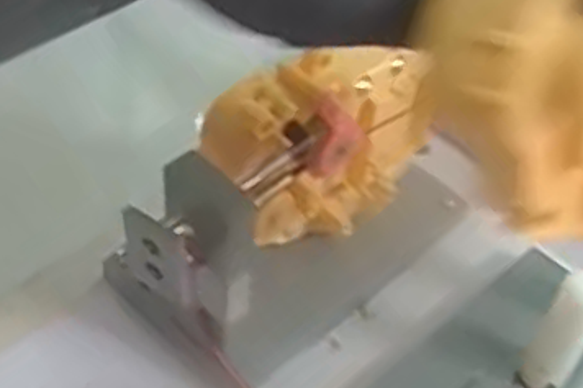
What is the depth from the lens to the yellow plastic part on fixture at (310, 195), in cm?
31.3
